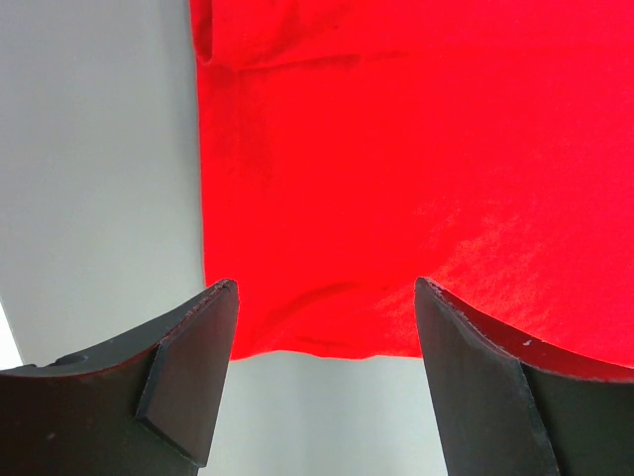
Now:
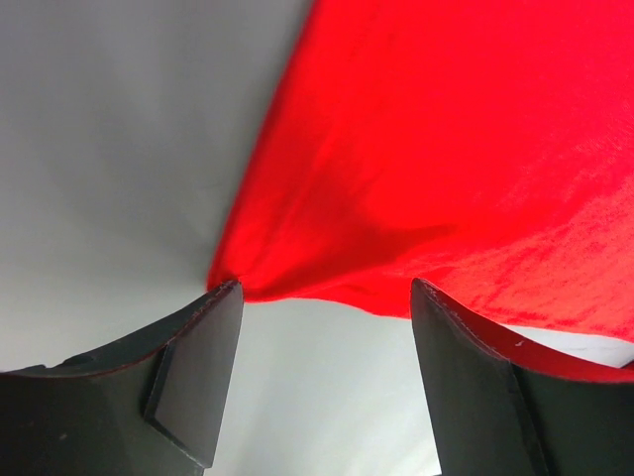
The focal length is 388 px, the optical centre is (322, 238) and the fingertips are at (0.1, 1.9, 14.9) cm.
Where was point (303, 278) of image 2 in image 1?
[255, 330]
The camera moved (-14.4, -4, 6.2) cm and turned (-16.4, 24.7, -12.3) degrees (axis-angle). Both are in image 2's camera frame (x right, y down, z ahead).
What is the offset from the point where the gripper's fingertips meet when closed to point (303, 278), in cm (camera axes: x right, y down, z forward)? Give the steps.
In image 1: (255, 330)
Lens distortion: small
Without the rotation = (255, 330) rotated by (16.4, -24.7, 12.3) degrees = (50, 184)
Disparity in x = 50 - 303 = -253 px
Pixels from centre = 50 - 322 = -272 px
Depth = (focal length × move right - pixels from centre × move ahead) / disparity = (388 × (-14.4) - (-272) × 6.2) / (-253) = (-5587.2 - (-1686.4)) / (-253) = -3900.8 / (-253) = 15.4 cm
Right of the camera = (x - centre x) × depth / focal length = (303 - 322) × 15.4 / 388 = -0.8 cm
Down from the camera = (y - centre y) × depth / focal length = (278 - 238) × 15.4 / 388 = 1.6 cm
Offset = (right, down, depth) - fingertips = (-0.8, 1.6, 15.4) - (0.1, 1.9, 14.9) = (-0.9, -0.3, 0.5) cm
Would closing now pinch that exact spot? maybe
